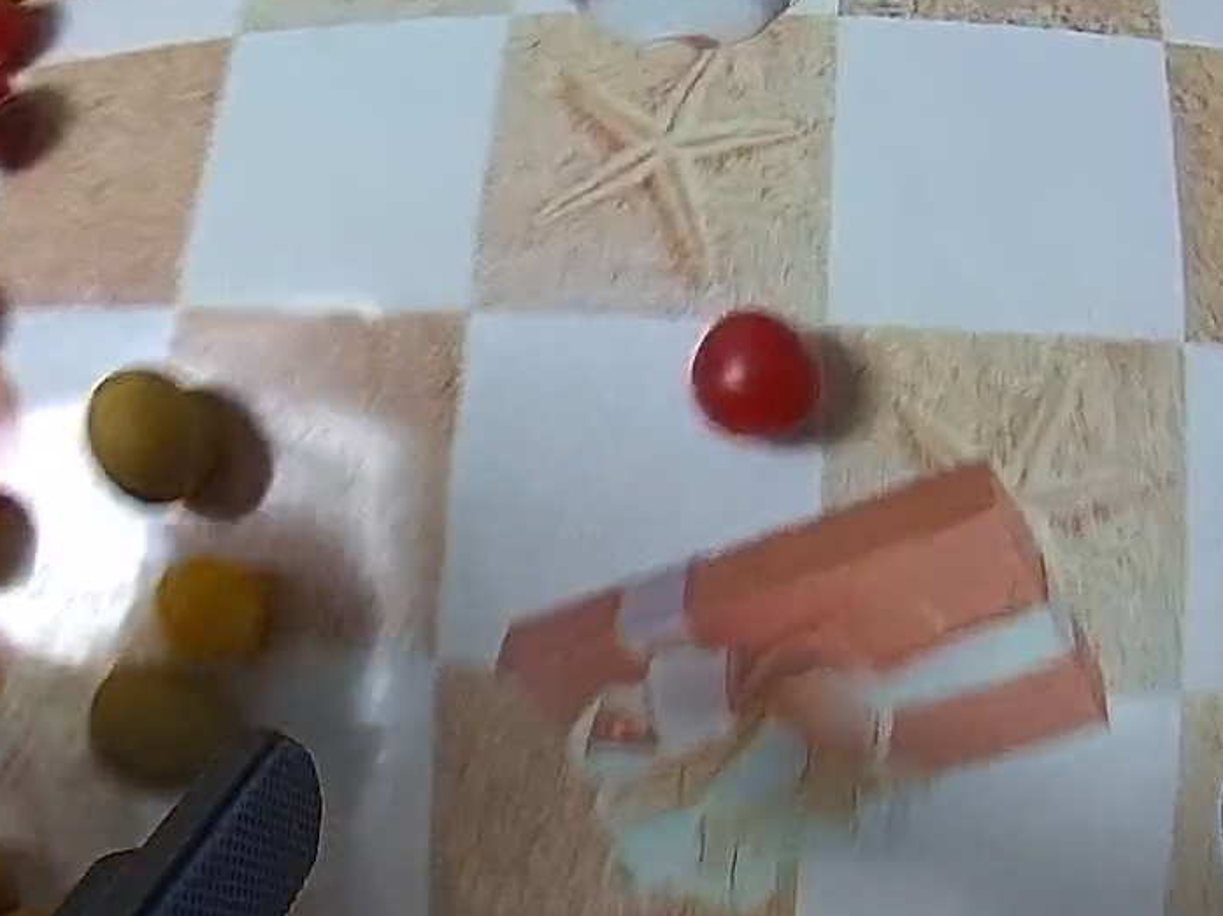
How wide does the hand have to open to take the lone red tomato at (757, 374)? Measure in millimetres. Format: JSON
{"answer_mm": 22}
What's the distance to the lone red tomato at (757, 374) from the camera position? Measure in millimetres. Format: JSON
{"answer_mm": 174}
